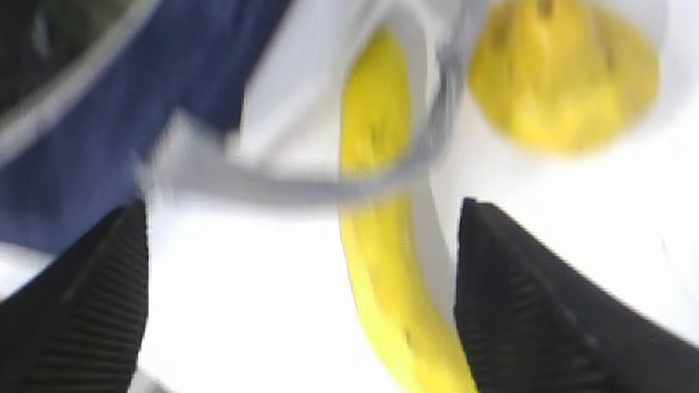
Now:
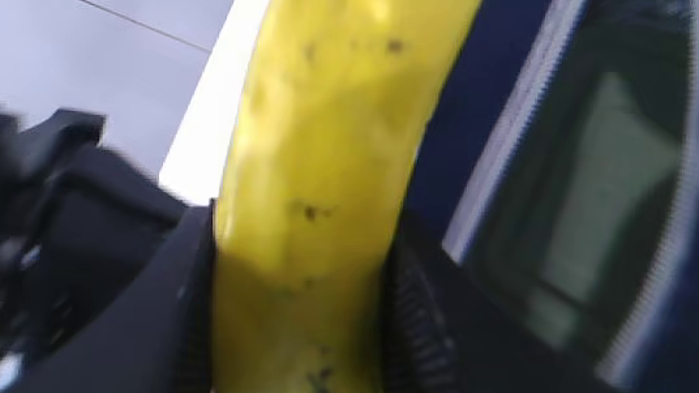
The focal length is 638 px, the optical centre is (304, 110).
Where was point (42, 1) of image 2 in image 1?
out of view
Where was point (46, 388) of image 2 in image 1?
on the gripper
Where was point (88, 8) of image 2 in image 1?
out of view
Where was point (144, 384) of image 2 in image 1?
on the gripper
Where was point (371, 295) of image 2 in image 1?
on the gripper
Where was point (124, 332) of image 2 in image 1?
on the gripper
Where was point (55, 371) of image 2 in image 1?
on the gripper
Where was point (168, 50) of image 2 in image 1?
out of view
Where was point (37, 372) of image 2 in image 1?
on the gripper
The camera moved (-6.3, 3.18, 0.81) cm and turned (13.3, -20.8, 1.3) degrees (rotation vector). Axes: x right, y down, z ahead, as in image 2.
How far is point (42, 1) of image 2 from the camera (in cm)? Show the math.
Match in image 1: out of view, so can't triangulate
Depth by eye ≈ 87.0 cm
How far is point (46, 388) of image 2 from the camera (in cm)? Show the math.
Match in image 1: it moves with the camera, so can't triangulate
Depth by eye ≈ 6.5 cm
